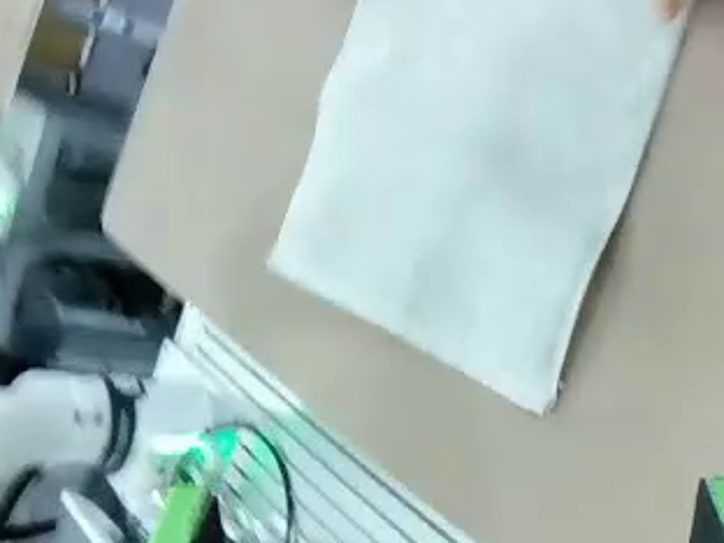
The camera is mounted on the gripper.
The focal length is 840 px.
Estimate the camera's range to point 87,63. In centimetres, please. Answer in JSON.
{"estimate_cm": 416.2}
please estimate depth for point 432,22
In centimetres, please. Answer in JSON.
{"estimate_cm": 69.9}
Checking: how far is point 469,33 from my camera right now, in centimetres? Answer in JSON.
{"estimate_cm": 66.2}
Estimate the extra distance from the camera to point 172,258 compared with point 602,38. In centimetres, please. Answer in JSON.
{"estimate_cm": 39.2}
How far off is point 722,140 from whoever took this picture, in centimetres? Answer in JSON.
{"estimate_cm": 48.5}
